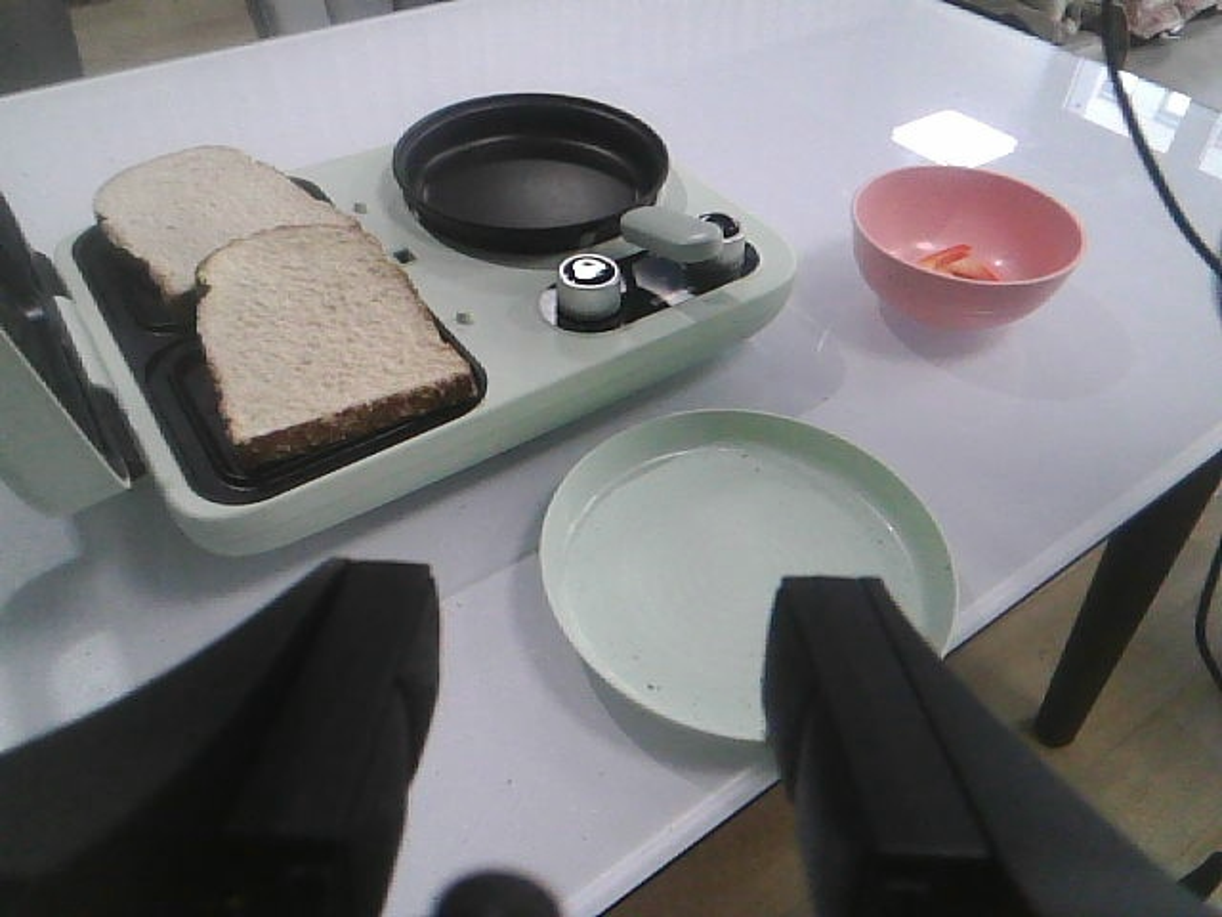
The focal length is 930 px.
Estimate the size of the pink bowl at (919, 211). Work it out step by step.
Actual span ~ 13.2 cm
Edge pixels: (854, 247), (1083, 247)
Span in pixels = 1083 - 854 = 229 px
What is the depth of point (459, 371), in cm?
43.1
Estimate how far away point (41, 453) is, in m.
0.319
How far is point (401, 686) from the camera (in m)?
0.094
